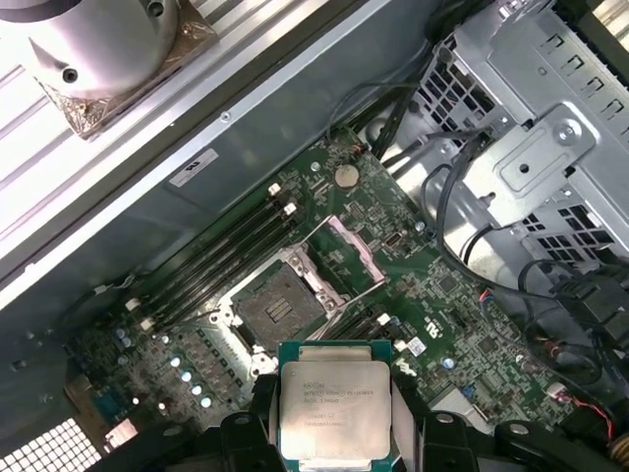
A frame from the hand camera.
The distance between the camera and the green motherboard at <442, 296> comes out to 32 cm.
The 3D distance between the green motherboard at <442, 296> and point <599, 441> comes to 15 cm.
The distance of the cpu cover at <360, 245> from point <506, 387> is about 17 cm.
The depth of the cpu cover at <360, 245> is 32 cm.
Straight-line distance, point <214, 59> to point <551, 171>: 30 cm.
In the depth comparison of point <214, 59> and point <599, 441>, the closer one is point <599, 441>.
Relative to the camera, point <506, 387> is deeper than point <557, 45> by 6 cm.
